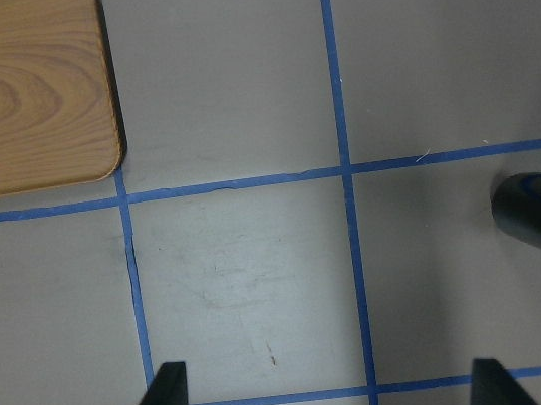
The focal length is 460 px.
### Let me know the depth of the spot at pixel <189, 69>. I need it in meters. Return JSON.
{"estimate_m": 0.491}

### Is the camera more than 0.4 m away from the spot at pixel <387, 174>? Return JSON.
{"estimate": true}

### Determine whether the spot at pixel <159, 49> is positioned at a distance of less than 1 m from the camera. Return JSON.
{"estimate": true}

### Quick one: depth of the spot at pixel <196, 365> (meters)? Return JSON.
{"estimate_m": 0.514}

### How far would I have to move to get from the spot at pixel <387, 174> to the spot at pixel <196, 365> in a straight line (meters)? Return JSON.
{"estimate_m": 0.293}

